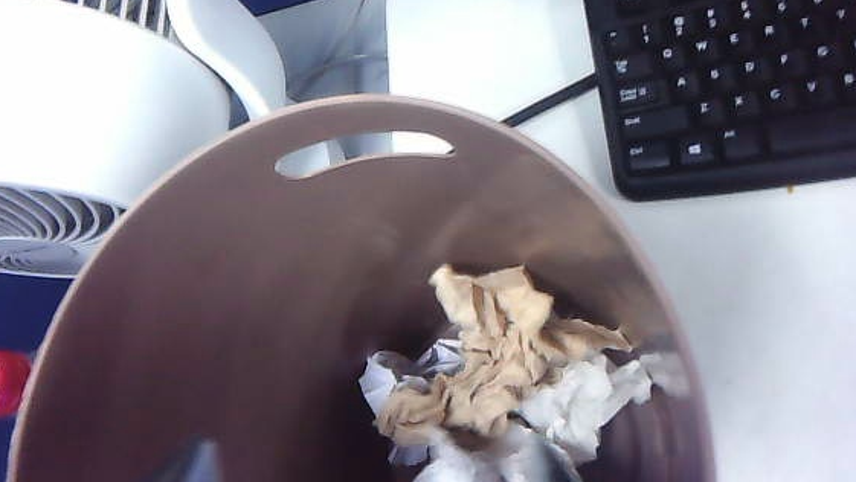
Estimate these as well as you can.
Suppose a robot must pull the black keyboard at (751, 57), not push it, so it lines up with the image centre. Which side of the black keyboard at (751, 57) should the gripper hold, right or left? left
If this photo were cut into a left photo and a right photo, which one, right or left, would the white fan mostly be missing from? right
